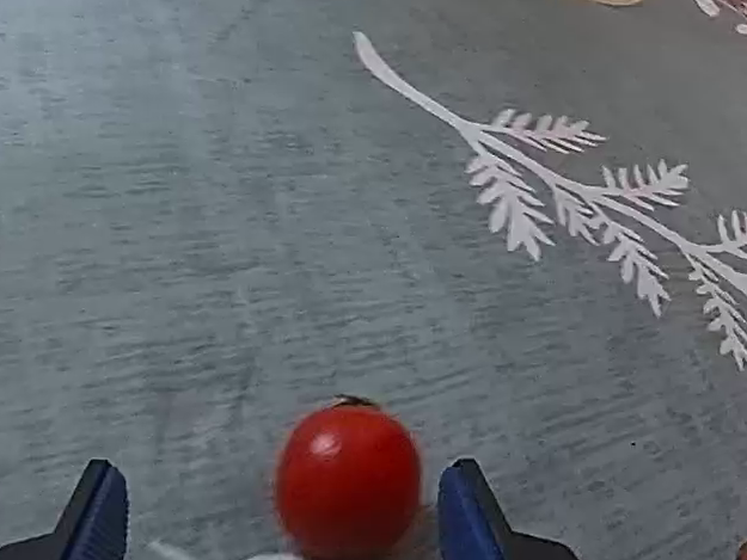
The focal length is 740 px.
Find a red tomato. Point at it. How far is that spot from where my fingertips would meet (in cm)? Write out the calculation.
Where the fingertips would meet: at (276, 486), depth ≈ 13.1 cm
Red tomato: at (347, 462), depth ≈ 12.8 cm
Forward = object depth - fingertip depth = 12.8 - 13.1 = -0.3 cm
Right of the fingertips ≈ 1.2 cm
Down from the fingertips ≈ -0.5 cm
Straight-line distance = sqrt(forward^2 + right^2 + down^2) = sqrt((-0.3)^2 + 1.2^2 + (-0.5)^2) = 1.3 cm
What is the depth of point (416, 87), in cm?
24.3
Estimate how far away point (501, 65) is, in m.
0.264
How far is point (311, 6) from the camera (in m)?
0.271
